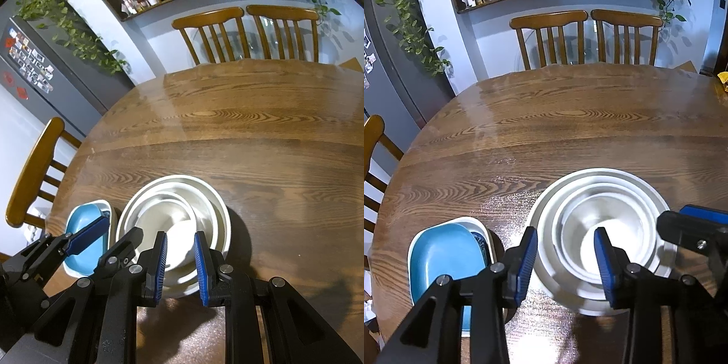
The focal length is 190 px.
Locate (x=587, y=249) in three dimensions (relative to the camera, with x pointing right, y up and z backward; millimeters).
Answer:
(40, -68, -174)

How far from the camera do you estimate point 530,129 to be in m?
0.332

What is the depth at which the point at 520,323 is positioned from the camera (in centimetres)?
16.6

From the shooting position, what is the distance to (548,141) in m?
0.307

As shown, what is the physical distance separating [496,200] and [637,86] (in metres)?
0.398

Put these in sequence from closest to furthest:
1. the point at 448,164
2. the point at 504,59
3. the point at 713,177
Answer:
1. the point at 713,177
2. the point at 448,164
3. the point at 504,59

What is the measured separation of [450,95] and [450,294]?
155.4 centimetres

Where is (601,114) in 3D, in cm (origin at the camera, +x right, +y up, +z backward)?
(10.1, 12.7, -32.5)

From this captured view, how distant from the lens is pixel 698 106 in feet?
1.011

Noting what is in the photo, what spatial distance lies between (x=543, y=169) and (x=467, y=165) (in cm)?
14.3

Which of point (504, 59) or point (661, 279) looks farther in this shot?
point (504, 59)

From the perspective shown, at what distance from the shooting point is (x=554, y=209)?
0.558 feet

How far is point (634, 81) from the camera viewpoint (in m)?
0.386

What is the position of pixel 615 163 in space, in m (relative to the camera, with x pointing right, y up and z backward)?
(0.101, 0.028, -0.261)

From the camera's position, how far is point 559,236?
0.513 feet

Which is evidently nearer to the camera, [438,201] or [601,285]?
[601,285]

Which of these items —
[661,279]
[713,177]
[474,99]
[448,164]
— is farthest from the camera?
[474,99]

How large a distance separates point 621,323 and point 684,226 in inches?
5.78

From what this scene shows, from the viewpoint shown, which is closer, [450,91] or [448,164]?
[448,164]

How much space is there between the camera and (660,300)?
0.056m

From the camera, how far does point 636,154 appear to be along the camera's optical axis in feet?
0.863

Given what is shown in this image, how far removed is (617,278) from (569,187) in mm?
115

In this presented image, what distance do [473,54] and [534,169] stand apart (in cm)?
125.5
